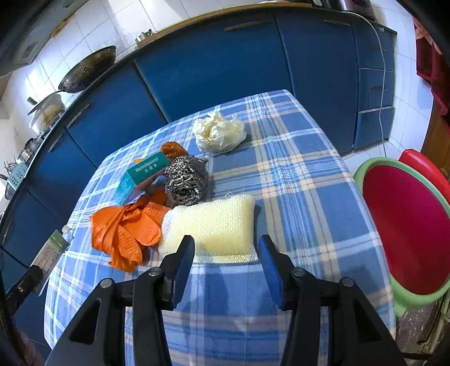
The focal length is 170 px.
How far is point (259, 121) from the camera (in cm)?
24.8
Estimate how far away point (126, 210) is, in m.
0.172
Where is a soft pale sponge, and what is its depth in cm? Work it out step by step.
Location: (219, 225)
Endpoints: (205, 202), (207, 262)
Apparent size = √((207 - 205)² + (262 - 202)²) = 60 px
True size ≈ 5.1 cm
Depth = focal length × true size / apparent size = 170 × 5.1 / 60 = 14.4 cm
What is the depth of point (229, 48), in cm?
38.7
